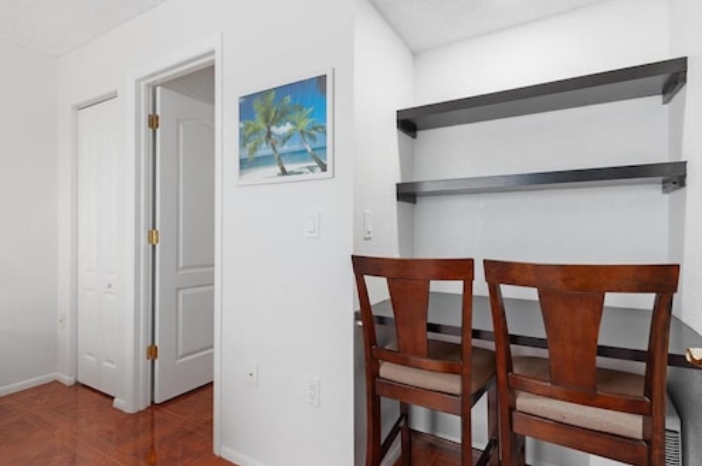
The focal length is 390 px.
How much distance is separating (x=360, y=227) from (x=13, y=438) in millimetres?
2271

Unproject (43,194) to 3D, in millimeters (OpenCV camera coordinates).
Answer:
(-2337, -289, 2826)

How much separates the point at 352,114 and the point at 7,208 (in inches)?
105

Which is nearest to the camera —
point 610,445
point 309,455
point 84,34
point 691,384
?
point 610,445

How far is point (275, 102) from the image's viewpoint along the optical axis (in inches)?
71.0

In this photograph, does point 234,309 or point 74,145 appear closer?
point 234,309

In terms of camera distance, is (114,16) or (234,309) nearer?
(234,309)

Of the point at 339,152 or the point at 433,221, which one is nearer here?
the point at 339,152

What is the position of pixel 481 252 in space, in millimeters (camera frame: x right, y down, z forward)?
(650, 103, 2027)

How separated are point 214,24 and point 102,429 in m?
2.36

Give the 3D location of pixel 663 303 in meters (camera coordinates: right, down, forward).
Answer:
(0.76, 0.17, 1.01)

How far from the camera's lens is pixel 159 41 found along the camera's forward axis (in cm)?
229

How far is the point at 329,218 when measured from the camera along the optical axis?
65.6 inches

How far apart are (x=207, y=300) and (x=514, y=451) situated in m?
2.26

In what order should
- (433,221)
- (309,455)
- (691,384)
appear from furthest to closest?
1. (433,221)
2. (309,455)
3. (691,384)

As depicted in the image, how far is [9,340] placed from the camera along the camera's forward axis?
8.60 feet

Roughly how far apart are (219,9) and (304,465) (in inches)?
89.7

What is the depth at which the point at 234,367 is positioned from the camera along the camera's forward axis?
194 centimetres

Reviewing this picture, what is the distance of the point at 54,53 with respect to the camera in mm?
2862

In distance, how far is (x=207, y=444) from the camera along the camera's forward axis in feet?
6.76

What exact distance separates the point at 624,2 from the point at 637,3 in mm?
48

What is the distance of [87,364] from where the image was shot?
2.74m

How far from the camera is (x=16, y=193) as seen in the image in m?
2.68
